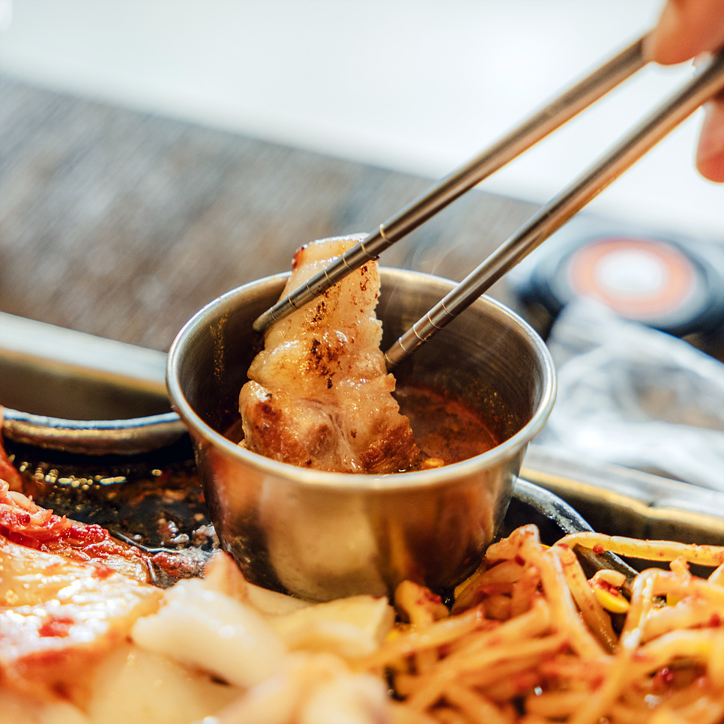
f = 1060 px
What's the distance between the grilled pork belly slice @ (327, 378) and the metal chopsticks @ (464, 178)?
=> 1.7 in
Find the depth of the bowl rim @ (358, 480).
=> 6.3 in
Depth estimate for the stainless steel sauce bowl @ (362, 507), please.
=> 6.5 in
